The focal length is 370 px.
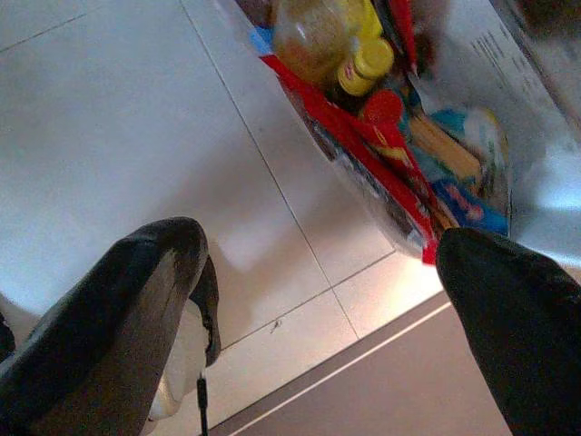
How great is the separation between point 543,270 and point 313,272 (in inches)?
24.00

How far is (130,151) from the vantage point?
0.599m

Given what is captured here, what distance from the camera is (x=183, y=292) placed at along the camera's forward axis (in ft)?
0.290

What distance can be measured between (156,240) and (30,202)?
646 millimetres

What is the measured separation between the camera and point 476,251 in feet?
0.268

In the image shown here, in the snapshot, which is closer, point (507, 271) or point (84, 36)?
point (507, 271)

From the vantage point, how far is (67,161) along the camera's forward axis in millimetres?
591

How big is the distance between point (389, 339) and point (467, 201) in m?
0.541

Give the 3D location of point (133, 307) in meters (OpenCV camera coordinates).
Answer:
(-0.026, 0.016, 0.061)

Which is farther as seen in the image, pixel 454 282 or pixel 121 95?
pixel 121 95

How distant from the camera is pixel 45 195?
58.9cm

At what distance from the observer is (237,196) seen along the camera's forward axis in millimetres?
633

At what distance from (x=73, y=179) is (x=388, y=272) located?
1.843 ft

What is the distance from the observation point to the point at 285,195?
644 millimetres

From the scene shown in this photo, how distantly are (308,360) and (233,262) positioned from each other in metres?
0.234

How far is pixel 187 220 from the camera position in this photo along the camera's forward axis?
9.3 centimetres

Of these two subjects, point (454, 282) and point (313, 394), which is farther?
point (313, 394)

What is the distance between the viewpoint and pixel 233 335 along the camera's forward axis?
2.179ft

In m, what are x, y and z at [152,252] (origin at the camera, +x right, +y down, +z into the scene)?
(-0.026, 0.007, 0.069)

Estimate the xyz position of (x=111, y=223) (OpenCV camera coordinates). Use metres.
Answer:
(-0.289, 0.017, 0.594)

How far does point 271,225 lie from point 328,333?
232mm
